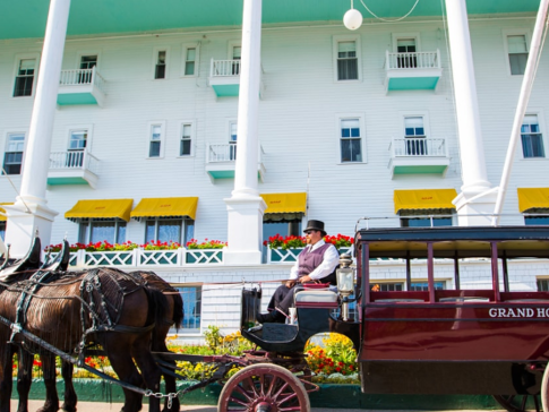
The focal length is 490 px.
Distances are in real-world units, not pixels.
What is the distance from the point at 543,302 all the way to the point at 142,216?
1498 cm

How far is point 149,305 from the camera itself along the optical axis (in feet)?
18.9

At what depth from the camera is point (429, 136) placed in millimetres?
18800

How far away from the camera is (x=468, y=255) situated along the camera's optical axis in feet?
21.7

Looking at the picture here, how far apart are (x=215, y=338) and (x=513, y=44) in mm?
17396

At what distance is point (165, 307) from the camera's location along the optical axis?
19.9 ft

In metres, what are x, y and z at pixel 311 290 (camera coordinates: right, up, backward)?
(0.42, -0.94, -5.54)

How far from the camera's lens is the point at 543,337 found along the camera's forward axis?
5.08 meters

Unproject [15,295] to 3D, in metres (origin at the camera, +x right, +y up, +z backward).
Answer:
(-3.12, -1.08, -5.89)

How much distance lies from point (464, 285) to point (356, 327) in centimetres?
683

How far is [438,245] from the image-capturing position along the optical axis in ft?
19.1

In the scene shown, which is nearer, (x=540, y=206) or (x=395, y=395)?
(x=395, y=395)

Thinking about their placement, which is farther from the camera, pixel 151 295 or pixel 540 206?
pixel 540 206

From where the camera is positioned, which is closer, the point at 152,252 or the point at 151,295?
the point at 151,295

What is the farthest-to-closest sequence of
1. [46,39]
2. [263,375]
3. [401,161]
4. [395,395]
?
[401,161] > [46,39] > [395,395] > [263,375]

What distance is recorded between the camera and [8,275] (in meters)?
6.12

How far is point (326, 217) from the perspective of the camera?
18.2 meters

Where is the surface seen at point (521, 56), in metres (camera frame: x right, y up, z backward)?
(9.61, 5.84, -19.52)

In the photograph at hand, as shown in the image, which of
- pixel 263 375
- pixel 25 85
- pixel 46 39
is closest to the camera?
pixel 263 375

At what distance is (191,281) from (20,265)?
6503 mm

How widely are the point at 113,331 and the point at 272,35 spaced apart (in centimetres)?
1707

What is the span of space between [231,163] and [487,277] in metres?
9.71

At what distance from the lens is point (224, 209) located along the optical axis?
18.4 meters
